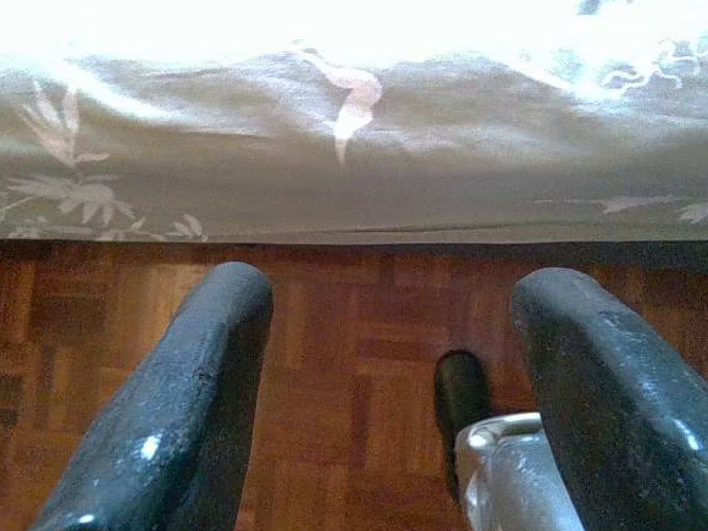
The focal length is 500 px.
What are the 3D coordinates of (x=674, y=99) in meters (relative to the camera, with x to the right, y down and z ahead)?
(0.168, -0.087, 0.254)

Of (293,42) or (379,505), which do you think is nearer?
(293,42)

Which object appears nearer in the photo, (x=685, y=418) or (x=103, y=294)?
(x=685, y=418)

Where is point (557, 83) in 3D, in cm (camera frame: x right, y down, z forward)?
(10.9, -9.7, 26.0)

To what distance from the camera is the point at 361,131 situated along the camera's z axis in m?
0.286

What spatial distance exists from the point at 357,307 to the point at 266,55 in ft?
1.482

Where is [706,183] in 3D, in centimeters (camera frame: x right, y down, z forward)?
(20.6, -4.8, 28.4)

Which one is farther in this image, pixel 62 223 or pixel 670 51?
pixel 62 223

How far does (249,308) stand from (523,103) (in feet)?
0.759

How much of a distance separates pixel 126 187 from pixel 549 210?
30.5 cm

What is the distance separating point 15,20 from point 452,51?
26.7cm

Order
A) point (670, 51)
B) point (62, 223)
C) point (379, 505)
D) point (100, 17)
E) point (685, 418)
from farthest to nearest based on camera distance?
point (379, 505), point (62, 223), point (100, 17), point (670, 51), point (685, 418)

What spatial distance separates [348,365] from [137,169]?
43.4 cm

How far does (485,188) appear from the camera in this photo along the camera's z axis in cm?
30.9

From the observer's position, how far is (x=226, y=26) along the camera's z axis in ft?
0.923

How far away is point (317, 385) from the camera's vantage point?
0.696 meters

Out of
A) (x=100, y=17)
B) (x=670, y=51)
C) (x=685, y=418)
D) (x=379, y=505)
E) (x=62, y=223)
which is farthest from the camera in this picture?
(x=379, y=505)

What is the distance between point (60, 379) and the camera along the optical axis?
75.0 cm

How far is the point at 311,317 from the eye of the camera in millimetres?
699

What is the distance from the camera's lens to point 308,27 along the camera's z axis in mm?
274

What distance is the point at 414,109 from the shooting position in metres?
0.276

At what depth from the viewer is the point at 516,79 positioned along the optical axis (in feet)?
0.860

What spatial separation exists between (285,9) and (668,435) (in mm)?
285
